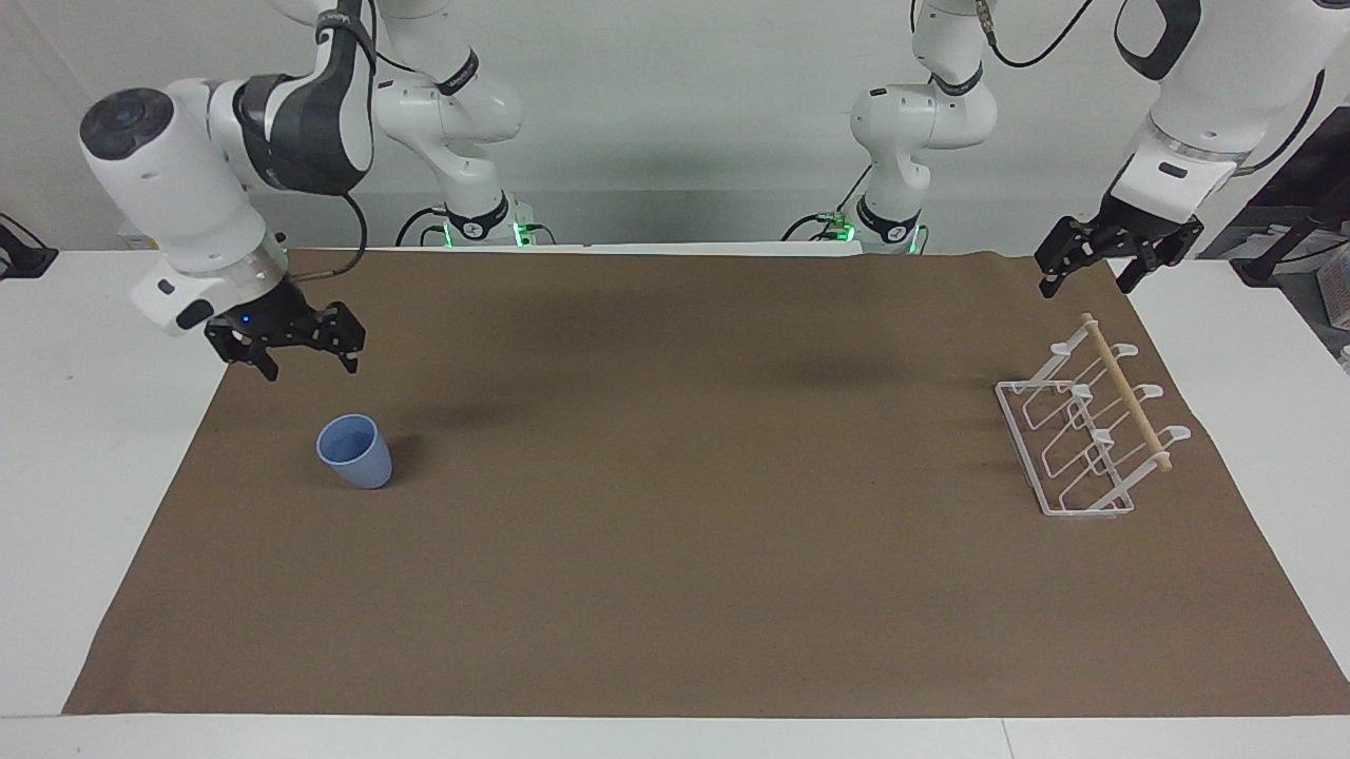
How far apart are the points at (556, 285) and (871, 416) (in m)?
0.602
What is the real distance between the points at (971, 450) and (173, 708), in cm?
111.8
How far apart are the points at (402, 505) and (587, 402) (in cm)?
31.2
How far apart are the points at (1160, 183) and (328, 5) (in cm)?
77.5
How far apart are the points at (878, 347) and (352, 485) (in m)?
0.861
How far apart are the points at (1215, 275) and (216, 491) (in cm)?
177.7
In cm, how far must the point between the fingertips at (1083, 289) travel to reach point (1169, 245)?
8.9
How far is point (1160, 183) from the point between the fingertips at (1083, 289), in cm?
21.0
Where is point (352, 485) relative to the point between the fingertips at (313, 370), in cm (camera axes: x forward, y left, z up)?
15.7, 3.1, -16.4
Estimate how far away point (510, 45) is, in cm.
153.0
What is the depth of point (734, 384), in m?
1.072
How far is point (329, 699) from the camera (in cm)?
78.7
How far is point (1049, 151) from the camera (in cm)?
181.9
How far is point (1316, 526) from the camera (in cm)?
95.3
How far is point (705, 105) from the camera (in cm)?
167.7
